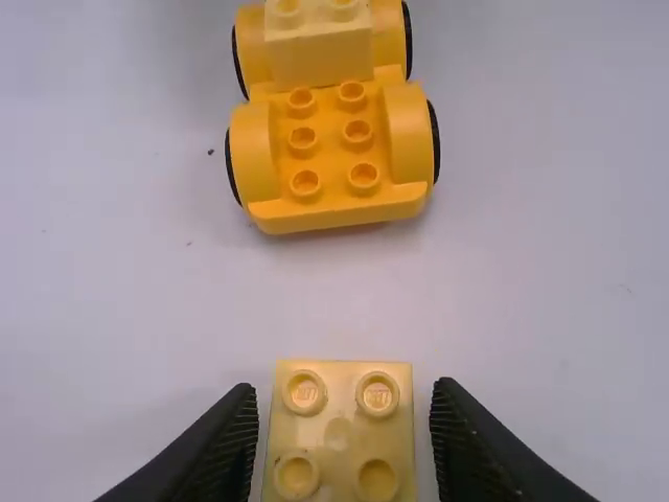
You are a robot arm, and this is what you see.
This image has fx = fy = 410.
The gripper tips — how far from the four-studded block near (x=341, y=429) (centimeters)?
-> 1.0 cm.
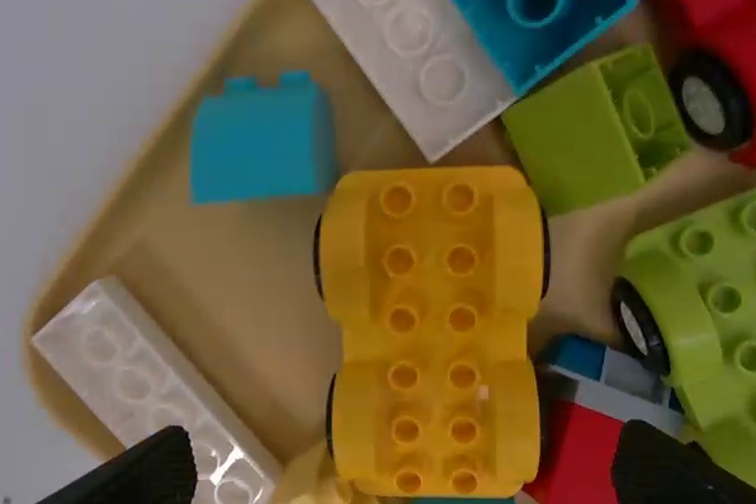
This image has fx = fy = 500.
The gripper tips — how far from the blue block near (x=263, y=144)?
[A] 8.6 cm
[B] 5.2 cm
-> [A] 8.6 cm
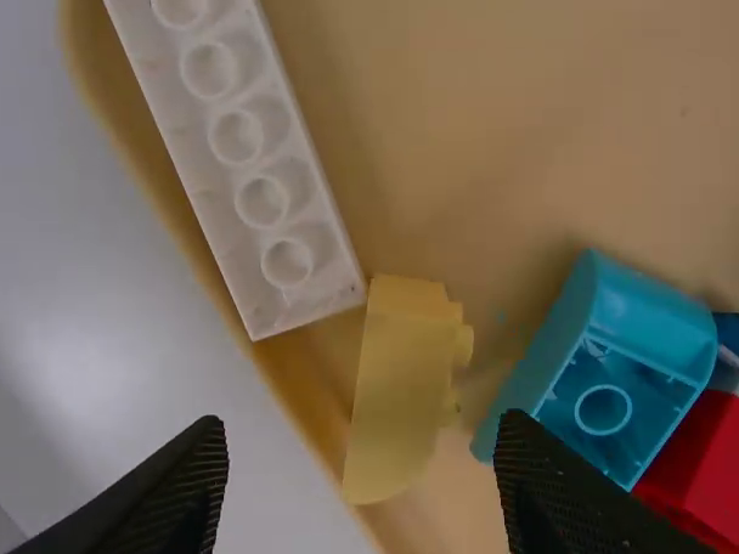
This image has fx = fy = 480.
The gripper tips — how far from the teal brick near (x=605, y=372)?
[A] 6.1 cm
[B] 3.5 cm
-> [A] 6.1 cm
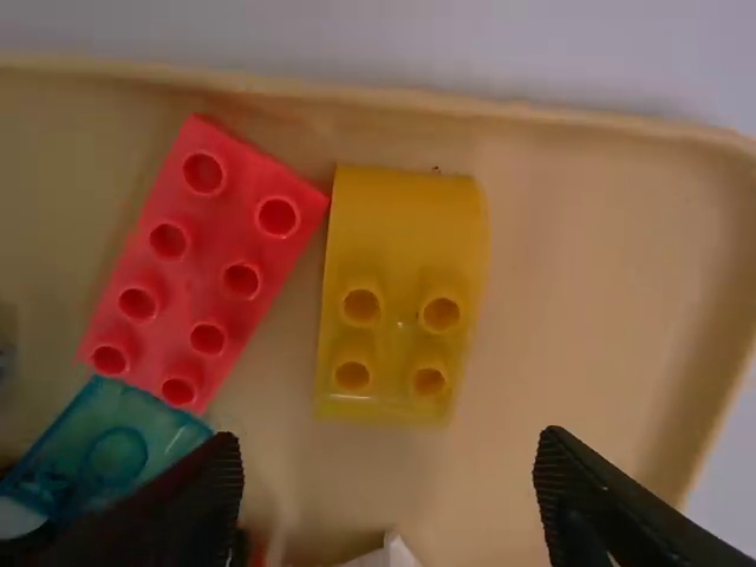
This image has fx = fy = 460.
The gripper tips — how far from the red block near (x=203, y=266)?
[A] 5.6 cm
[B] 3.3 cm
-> [A] 5.6 cm
